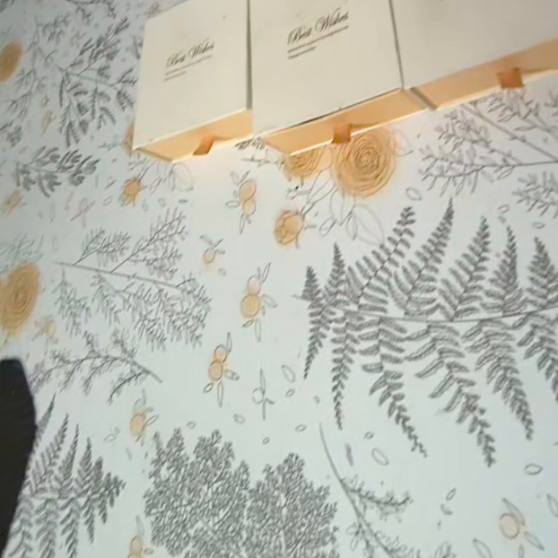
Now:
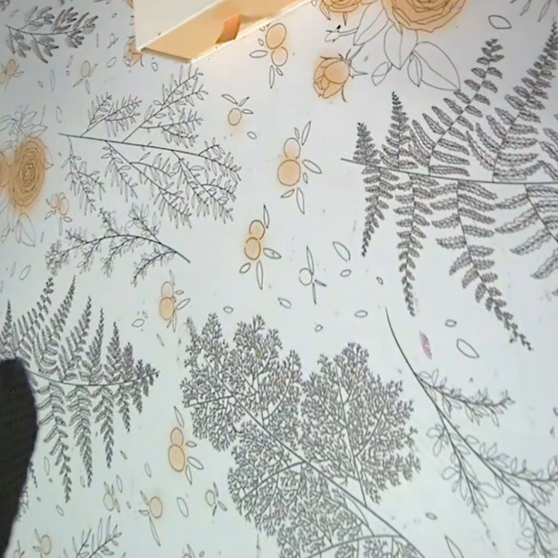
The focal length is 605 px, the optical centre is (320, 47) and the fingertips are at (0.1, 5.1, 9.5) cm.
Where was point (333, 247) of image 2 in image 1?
[282, 370]
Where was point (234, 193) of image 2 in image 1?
[204, 321]
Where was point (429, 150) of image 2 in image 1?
[359, 291]
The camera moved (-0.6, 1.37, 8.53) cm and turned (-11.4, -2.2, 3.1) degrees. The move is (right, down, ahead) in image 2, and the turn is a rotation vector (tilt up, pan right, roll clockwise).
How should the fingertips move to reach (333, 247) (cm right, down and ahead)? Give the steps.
Same point in image 1: (282, 370)
Lens distortion: small, but non-square pixels can throw off triangulation
Depth ~ 24.9 cm
Right of the camera ~ 0.5 cm
Down from the camera ~ 7.7 cm
From the fingertips = (right, down, depth) - fingertips = (0.5, 7.7, 24.9) - (0.1, 5.1, 9.5) = (0.4, 2.6, 15.4) cm
If I closed now, would that point be between the fingertips? no
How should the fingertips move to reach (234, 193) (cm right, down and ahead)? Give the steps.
Same point in image 1: (204, 321)
Lens distortion: small, but non-square pixels can throw off triangulation
Depth ~ 28.5 cm
Right of the camera ~ -4.0 cm
Down from the camera ~ 6.4 cm
From the fingertips = (right, down, depth) - fingertips = (-4.0, 6.4, 28.5) - (0.1, 5.1, 9.5) = (-4.1, 1.3, 19.0) cm
If I closed now, would that point be between the fingertips? no
